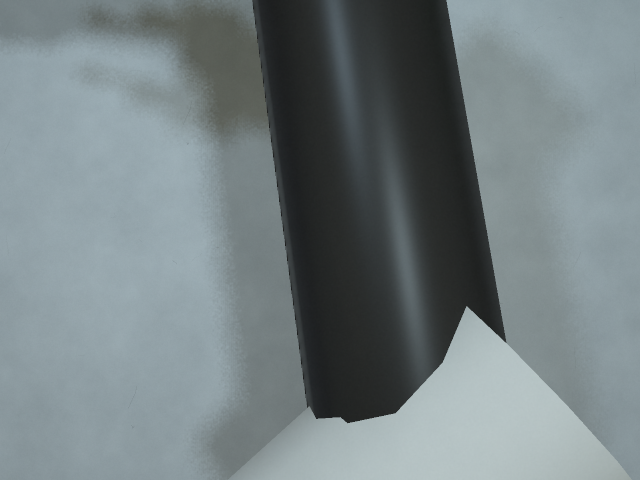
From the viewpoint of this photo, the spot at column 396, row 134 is 6.7 inches away.
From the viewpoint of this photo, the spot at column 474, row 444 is 6.0 inches away.
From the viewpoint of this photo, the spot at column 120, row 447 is 21.4 inches away.
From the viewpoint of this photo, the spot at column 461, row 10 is 21.0 inches away.
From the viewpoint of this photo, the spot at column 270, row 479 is 6.7 inches away.
